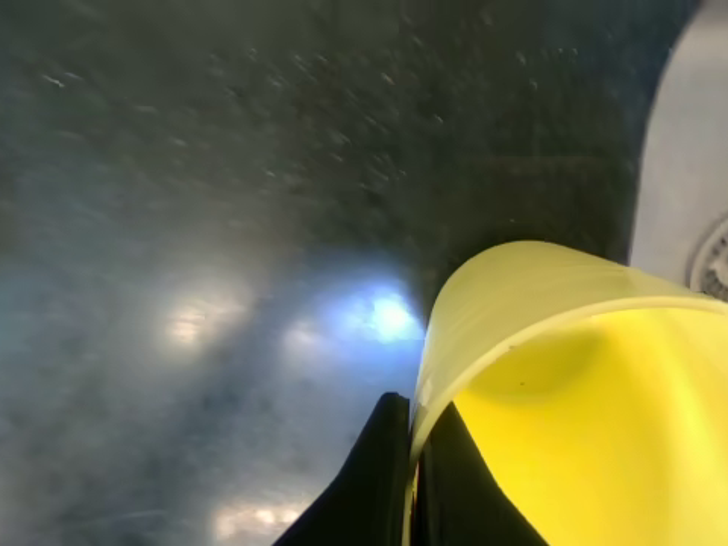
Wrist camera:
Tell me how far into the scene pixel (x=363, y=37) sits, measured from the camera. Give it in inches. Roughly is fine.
~5 in

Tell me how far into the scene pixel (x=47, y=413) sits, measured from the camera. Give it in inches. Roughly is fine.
~7 in

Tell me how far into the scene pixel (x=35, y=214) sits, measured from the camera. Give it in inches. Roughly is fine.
~6 in

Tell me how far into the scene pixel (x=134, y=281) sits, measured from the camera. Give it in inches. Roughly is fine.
~6 in

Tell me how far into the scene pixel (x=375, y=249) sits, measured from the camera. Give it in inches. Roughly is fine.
~6 in

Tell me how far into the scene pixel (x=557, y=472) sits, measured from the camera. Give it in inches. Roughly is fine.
~5 in

